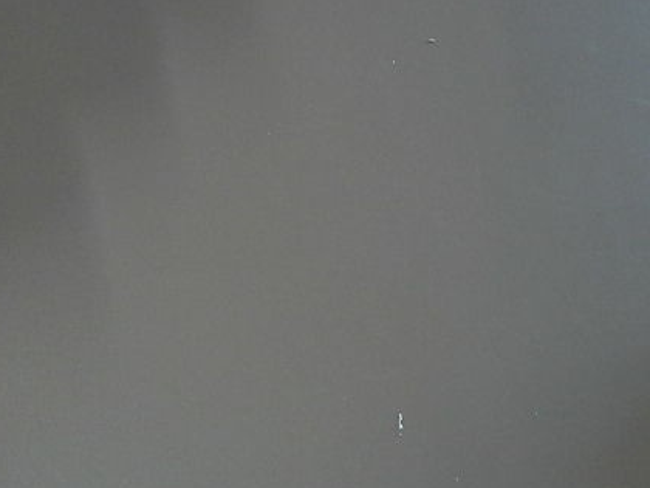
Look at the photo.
The camera sees pixel (280, 144) at a depth of 14 in.
Relative to the camera, pixel (270, 154) sits at a depth of 14 in.
The distance between the lens and pixel (557, 428) is 14 in.
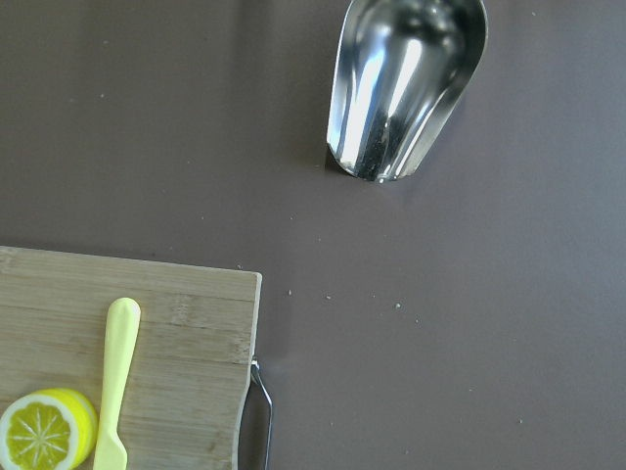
The camera sees pixel (553, 48) at a depth of 14 in.
Relative to the camera, pixel (356, 289) sits at a depth of 13 in.
The distance between the lens and pixel (469, 103) is 13 in.
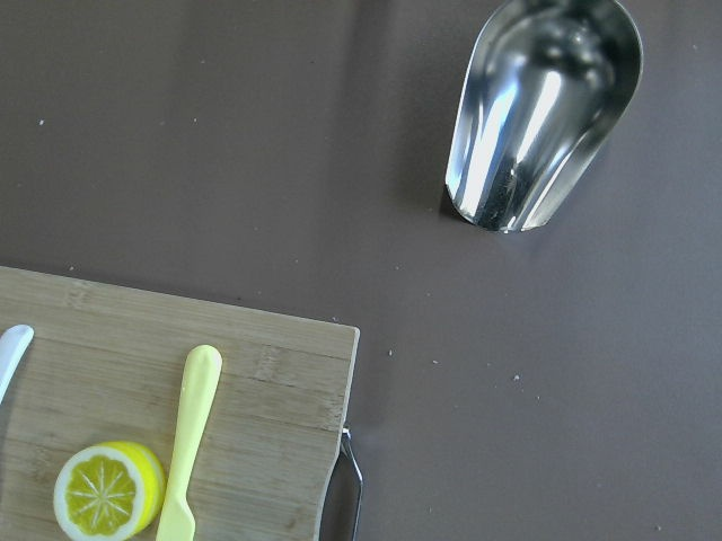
The camera sees pixel (204, 105) at a depth of 14 in.
Relative to the camera, pixel (133, 262) sits at a depth of 14 in.
The distance between the lens and pixel (364, 333) is 13 in.
